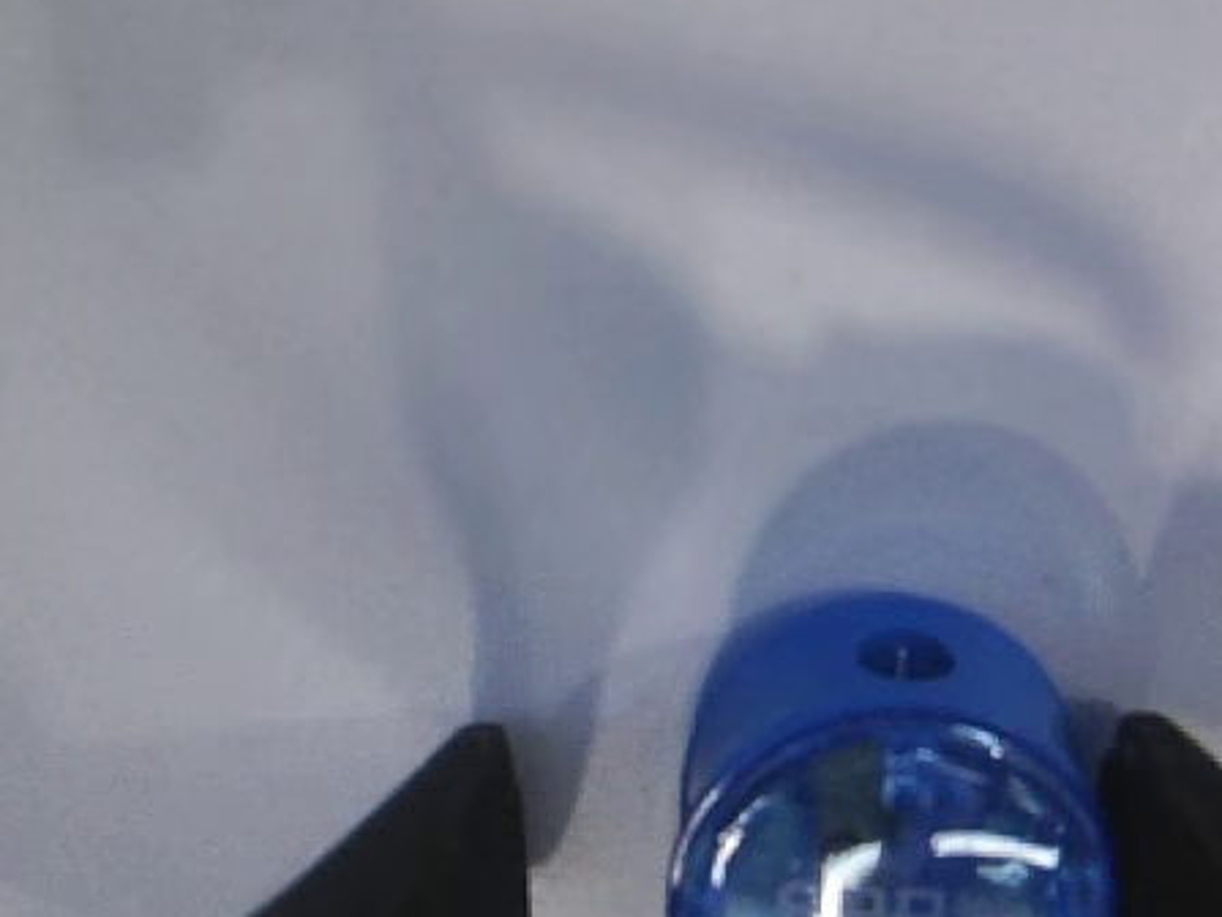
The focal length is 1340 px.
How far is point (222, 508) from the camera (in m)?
0.115
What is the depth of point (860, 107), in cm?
10.2
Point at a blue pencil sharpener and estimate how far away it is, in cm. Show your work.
Location: (890, 877)
Endpoints: (682, 819), (1106, 849)
Size in the image = sqrt((1106 - 682)^2 + (849 - 819)^2) = 425 px
True size ≈ 3.4 cm
Distance from the camera = focal length * true size / size in the image = 1340 * 3.4 / 425 = 10.7 cm
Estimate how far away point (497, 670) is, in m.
0.121
